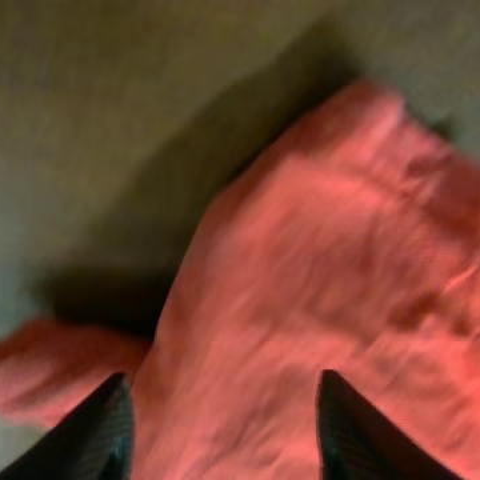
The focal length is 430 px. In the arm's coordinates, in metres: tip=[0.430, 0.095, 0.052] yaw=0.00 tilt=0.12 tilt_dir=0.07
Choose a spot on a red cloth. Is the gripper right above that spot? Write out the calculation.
Red cloth: at (347, 275)
Spot straight below the gripper: (210, 307)
Error right in the image ~ 0.042 m
Error up in the image ~ 0.006 m
Image right, in the arm's axes = (cos(yaw), sin(yaw)) = (cos(0.00), sin(0.00)) = (1.000, 0.000)
Image up, in the arm's axes = (-sin(yaw), cos(yaw)) = (0.000, 1.000)
Move = error right * image right + error up * image up = 0.042 * (1.000, 0.000) + 0.006 * (0.000, 1.000) = (0.042, 0.006) m
Goal = tip + move = (0.430, 0.095) + (0.042, 0.006) = (0.472, 0.101) m
Distance to move = sqrt(0.042**2 + 0.006**2) = 0.042 m
Lined up (within 0.02 m)? 0.042 >= 0.02, so no
